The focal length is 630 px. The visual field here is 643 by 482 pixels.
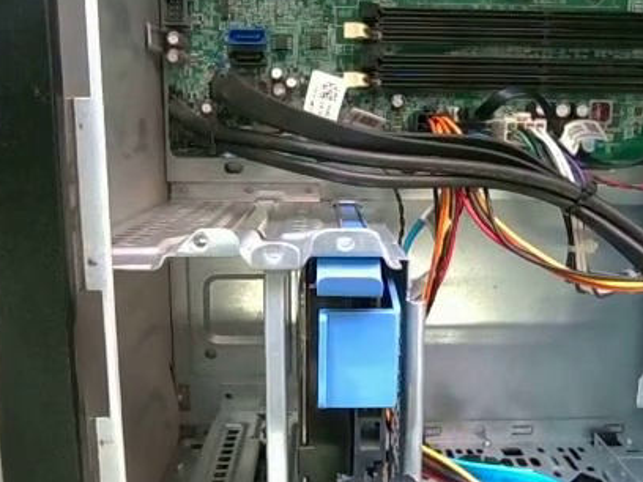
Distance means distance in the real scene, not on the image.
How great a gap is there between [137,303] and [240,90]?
9.8 cm

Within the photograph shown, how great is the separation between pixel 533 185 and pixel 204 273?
16.6 cm

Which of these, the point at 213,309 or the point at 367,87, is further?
the point at 213,309

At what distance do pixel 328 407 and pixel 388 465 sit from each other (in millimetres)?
28

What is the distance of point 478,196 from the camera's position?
23.6cm

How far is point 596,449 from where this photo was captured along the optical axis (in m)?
0.32

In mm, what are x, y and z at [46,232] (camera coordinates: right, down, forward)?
(-60, -2, 139)

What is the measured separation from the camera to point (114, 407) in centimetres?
15.5

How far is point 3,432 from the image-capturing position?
5.80 inches

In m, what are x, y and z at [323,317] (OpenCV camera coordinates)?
(0.001, 0.019, 0.159)

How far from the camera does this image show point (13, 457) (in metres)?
0.15

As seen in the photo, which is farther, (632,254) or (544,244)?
(544,244)

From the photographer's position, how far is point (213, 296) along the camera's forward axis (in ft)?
1.04

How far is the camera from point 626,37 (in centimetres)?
27.6

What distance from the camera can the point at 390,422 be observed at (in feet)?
0.57

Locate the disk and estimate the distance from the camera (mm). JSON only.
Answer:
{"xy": [356, 347], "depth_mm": 162}

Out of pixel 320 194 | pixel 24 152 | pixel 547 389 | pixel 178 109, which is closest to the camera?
pixel 24 152

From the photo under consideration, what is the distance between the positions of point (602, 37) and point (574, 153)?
0.05 m
